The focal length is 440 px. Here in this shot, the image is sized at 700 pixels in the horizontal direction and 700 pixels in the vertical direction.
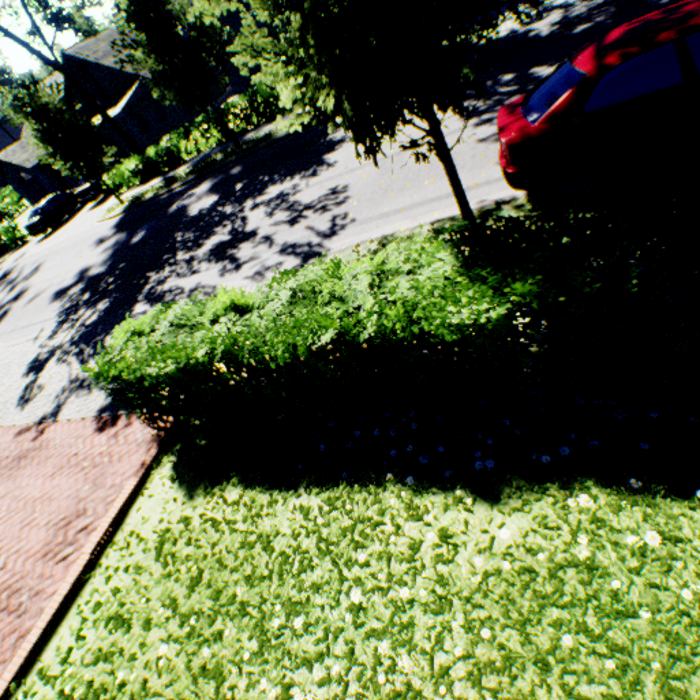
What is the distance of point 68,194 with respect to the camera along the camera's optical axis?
89.4ft

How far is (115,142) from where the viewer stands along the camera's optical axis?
3598 centimetres

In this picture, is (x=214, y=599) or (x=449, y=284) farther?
(x=214, y=599)

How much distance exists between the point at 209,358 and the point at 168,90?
16.3 metres

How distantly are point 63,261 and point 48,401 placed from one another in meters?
12.6

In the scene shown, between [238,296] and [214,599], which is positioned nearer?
[214,599]

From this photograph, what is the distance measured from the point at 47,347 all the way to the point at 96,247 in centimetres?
763

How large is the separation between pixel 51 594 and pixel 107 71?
35.0 m

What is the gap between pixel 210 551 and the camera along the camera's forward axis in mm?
5053

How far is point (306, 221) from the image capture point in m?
10.3

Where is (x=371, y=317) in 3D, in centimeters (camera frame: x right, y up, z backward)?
(19, 34, -421)

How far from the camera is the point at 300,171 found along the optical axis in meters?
12.9

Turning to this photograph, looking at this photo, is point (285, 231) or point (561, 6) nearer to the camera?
point (285, 231)

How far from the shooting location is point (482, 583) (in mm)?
3685

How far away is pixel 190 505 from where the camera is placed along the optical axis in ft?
19.0

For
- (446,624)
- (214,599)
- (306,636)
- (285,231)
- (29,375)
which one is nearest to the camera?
(446,624)

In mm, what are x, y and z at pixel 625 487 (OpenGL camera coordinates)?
(2199, -1082, -3757)

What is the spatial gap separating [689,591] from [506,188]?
6.26 meters

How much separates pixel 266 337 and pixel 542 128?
4.72 m

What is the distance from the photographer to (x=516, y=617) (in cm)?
341

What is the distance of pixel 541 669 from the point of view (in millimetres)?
3152

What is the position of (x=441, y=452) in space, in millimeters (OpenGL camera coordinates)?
(933, -1039, -4724)

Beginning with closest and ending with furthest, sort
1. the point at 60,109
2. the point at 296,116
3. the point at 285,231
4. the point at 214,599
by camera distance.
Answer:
the point at 214,599, the point at 296,116, the point at 285,231, the point at 60,109
